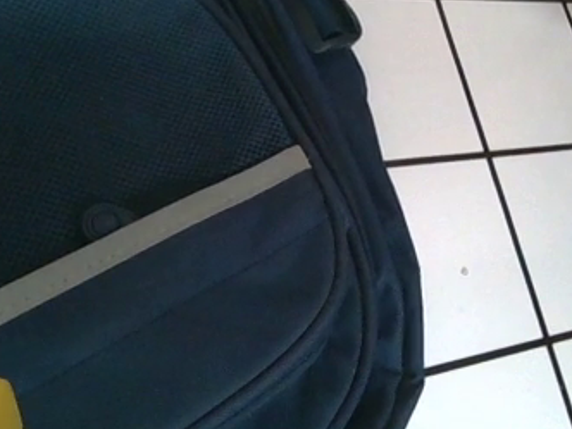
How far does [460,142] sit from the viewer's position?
14.05 inches

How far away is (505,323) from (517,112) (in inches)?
4.80

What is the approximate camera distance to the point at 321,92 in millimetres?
274

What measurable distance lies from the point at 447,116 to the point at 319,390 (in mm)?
186

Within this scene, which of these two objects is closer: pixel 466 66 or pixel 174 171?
pixel 174 171

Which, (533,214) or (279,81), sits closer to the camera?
(279,81)

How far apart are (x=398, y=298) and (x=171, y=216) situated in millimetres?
93

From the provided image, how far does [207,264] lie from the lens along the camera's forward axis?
220 millimetres

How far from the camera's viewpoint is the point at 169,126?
0.766 ft

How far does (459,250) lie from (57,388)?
0.206 metres

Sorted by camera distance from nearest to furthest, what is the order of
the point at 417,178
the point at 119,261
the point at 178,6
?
the point at 119,261
the point at 178,6
the point at 417,178

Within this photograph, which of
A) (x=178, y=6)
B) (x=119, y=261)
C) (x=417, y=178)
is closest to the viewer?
(x=119, y=261)

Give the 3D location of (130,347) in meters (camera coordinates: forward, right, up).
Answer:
(0.206, -0.046, -0.039)

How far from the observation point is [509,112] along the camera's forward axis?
1.232ft

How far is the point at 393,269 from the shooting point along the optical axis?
26.2 cm

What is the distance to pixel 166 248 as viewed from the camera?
0.215 metres

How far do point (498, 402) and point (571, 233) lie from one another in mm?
106

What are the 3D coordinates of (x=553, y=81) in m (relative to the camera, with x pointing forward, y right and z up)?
(0.396, 0.161, 0.079)

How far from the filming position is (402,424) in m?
0.250

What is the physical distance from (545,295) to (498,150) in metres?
0.080

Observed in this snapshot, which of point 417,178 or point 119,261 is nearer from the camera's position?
point 119,261

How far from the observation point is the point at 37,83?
8.61 inches

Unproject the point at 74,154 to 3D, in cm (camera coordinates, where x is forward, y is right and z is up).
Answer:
(21.6, -6.6, 1.9)
